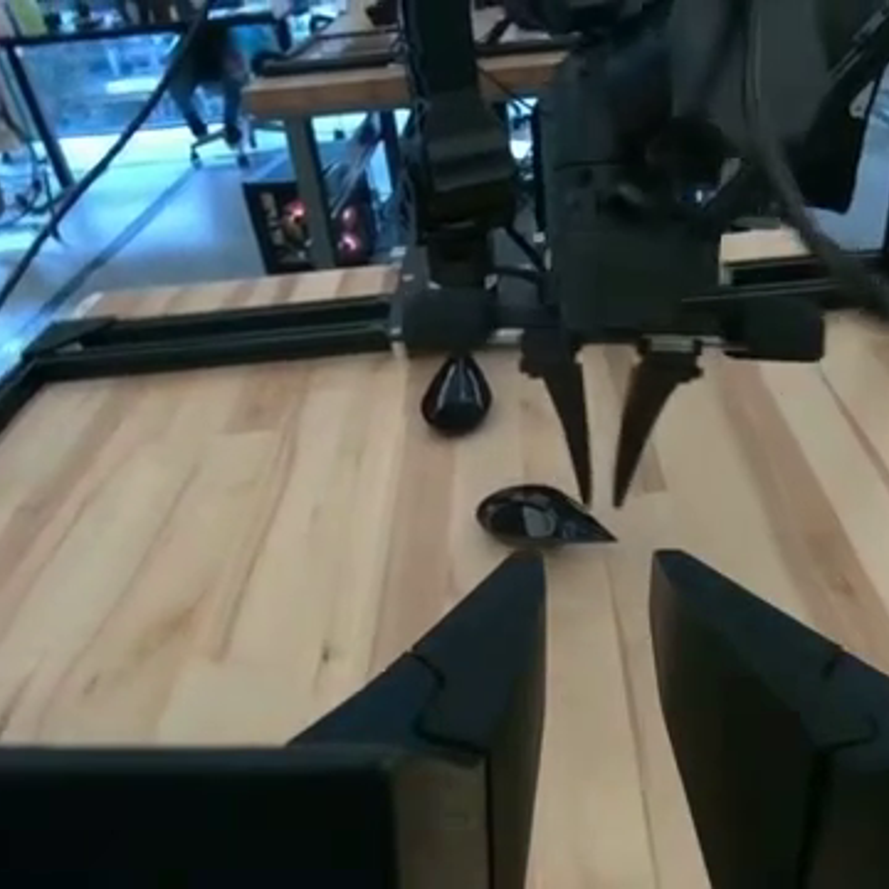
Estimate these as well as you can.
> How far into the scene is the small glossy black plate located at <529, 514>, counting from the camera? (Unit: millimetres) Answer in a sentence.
Along the camera's viewing axis, the small glossy black plate located at <529, 514> is 459 mm out.
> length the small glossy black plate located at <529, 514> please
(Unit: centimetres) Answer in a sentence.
Measured along its longest side, the small glossy black plate located at <529, 514> is about 6.7 cm.
